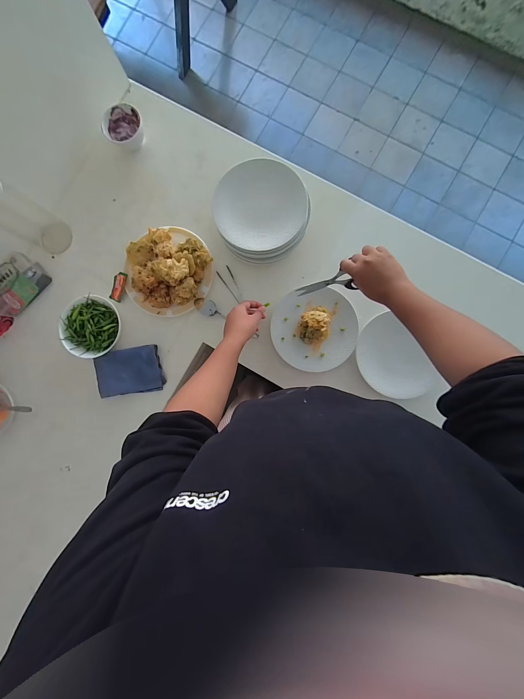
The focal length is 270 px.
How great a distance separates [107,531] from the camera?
8.93 inches

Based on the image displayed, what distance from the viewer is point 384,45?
1.615m

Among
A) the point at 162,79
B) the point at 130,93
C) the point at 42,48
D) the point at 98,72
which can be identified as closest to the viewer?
the point at 42,48

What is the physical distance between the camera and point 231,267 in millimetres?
689

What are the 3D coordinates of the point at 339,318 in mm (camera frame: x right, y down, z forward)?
(187, -74, 661)

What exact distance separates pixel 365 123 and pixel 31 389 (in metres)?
2.042

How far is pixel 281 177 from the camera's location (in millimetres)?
562

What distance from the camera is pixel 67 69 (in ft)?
2.051

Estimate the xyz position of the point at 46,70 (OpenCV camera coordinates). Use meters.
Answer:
(-0.479, -0.619, 0.606)

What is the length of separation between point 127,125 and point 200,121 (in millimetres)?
191

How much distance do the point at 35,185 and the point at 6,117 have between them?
0.128m

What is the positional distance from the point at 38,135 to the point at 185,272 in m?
0.478

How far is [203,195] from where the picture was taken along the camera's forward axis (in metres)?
0.719

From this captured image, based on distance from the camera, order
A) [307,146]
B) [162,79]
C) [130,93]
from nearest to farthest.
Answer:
[130,93], [307,146], [162,79]

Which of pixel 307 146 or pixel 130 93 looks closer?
pixel 130 93

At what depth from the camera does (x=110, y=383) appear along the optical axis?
0.662m

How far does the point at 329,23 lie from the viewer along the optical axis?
1653 millimetres

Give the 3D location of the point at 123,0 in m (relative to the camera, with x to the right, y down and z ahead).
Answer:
(-0.882, -2.213, 1.733)

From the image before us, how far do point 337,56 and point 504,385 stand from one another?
7.278 feet

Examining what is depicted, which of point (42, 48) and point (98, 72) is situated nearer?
point (42, 48)

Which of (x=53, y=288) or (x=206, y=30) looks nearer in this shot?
(x=53, y=288)

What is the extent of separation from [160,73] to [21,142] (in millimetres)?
1648

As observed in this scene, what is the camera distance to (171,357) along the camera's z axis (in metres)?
0.687
